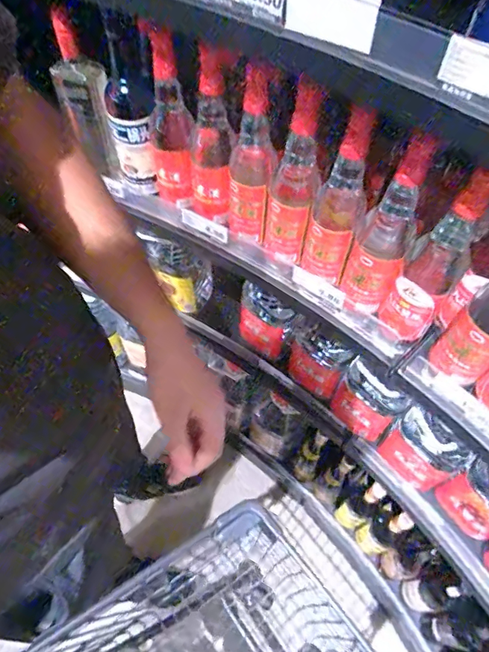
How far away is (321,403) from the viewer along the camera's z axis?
88.5 cm

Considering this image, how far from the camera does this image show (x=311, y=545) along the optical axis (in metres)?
1.179

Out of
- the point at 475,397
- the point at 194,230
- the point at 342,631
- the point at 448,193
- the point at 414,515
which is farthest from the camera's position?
the point at 342,631

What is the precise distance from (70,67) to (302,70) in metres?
0.363

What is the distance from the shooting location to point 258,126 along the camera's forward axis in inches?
22.54

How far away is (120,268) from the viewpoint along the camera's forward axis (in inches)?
15.74

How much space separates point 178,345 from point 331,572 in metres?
1.001

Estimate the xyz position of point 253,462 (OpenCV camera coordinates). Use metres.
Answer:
(0.026, 0.400, 1.271)

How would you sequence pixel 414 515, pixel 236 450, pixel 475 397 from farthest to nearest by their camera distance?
1. pixel 236 450
2. pixel 414 515
3. pixel 475 397

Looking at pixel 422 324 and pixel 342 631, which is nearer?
pixel 422 324

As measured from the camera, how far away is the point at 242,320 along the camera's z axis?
92.0 centimetres

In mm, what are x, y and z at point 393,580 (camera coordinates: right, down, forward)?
(341, 581, 992)

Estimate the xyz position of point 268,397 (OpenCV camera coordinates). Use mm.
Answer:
(56, 169, 1027)

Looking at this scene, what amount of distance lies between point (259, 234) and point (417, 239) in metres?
0.226

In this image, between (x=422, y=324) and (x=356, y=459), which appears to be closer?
(x=422, y=324)

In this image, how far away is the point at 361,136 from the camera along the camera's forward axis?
0.486 m

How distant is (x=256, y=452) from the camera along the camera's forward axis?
121.1cm

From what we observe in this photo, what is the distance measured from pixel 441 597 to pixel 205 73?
1.021 meters

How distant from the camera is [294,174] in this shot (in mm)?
609

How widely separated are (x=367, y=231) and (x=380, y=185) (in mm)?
84

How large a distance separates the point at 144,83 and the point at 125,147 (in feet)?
0.356

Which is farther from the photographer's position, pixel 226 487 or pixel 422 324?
pixel 226 487

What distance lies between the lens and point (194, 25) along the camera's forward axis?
0.502 m
